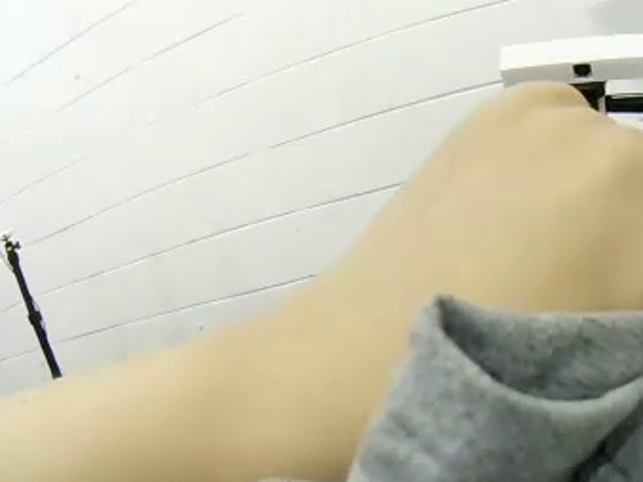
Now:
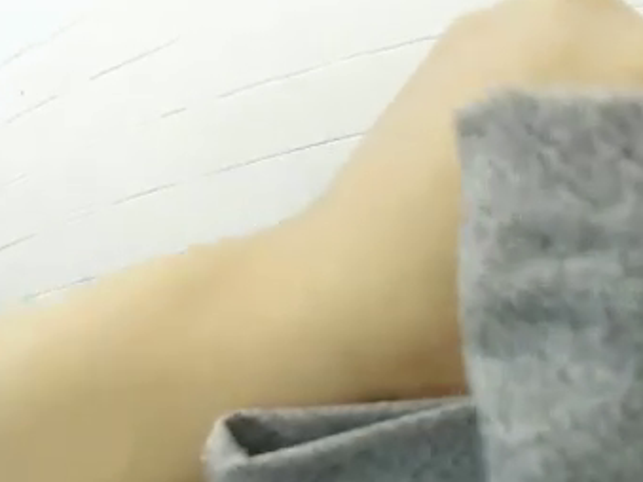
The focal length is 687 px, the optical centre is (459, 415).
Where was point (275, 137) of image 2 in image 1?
[334, 110]
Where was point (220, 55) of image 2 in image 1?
[274, 33]
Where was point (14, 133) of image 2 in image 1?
[72, 118]
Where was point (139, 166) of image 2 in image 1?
[200, 143]
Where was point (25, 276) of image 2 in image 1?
[92, 254]
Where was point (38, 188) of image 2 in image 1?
[101, 170]
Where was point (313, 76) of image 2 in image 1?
[368, 49]
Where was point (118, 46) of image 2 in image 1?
[171, 28]
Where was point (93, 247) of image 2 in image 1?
[159, 224]
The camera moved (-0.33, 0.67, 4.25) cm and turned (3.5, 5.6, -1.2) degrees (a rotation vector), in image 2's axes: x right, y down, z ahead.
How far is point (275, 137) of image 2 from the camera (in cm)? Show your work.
In image 1: (334, 110)
Lens distortion: too large to triangulate
Estimated depth ~ 167.5 cm
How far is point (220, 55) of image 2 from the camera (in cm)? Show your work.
In image 1: (274, 33)
Lens distortion: too large to triangulate
Estimated depth ~ 161.8 cm
